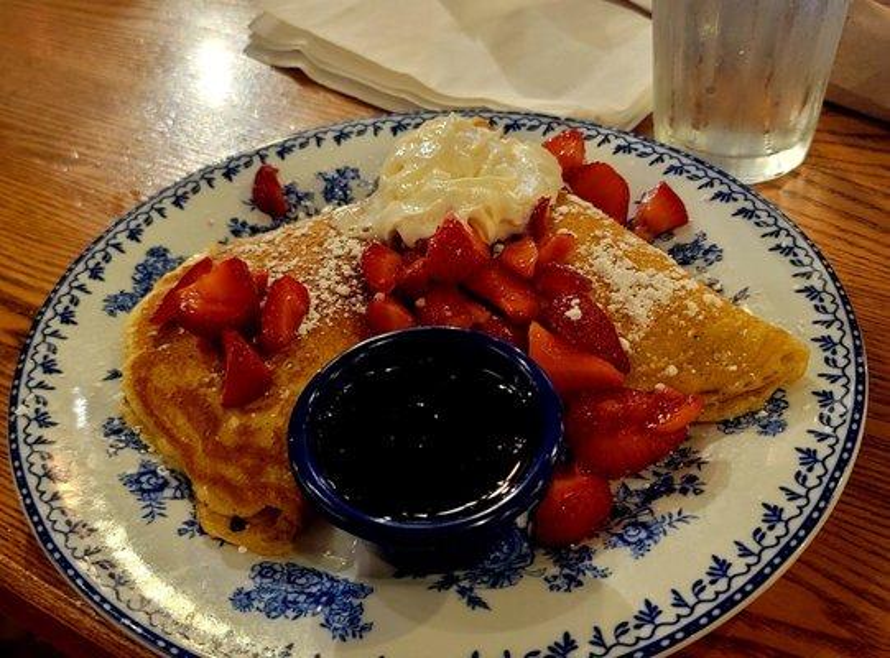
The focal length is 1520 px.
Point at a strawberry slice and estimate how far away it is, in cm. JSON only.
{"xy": [627, 428], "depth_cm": 43.5}
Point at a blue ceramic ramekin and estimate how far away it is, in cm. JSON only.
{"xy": [449, 528], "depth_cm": 38.4}
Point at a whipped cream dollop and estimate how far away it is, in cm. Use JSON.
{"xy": [459, 181], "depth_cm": 49.4}
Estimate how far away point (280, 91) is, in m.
0.651
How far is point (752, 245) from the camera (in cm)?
48.7
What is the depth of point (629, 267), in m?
0.475
